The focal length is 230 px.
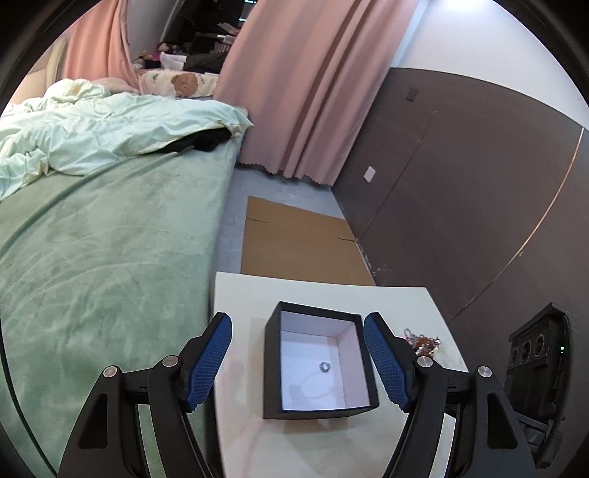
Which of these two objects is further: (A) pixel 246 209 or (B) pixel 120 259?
(A) pixel 246 209

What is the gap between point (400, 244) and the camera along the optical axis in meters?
1.007

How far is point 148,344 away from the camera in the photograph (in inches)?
7.52

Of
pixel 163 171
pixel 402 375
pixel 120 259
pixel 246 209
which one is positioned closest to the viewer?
pixel 402 375

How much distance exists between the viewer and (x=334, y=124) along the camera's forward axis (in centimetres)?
138.1

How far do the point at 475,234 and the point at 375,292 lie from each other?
572 mm

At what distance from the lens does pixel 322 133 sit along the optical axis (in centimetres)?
141.4

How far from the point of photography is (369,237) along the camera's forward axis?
125.4cm

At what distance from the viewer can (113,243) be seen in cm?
25.4

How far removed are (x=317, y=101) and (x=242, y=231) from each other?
0.978 m

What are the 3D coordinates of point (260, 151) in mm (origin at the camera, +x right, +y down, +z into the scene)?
(-255, -735, 1468)

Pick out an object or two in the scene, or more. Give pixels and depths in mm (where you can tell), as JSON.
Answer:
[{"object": "small silver ring", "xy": [325, 366]}, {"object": "green cover", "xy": [92, 257]}, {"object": "dark wall panel", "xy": [460, 184], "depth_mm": 699}, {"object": "white table", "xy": [243, 294], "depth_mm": 289}]

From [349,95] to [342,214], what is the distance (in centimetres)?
86.8

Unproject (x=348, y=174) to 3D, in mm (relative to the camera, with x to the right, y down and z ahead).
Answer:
(385, -600, 1583)

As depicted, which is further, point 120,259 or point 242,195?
point 242,195

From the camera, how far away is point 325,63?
104.8 centimetres

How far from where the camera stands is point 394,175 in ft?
3.630

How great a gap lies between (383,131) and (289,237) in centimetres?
92.3
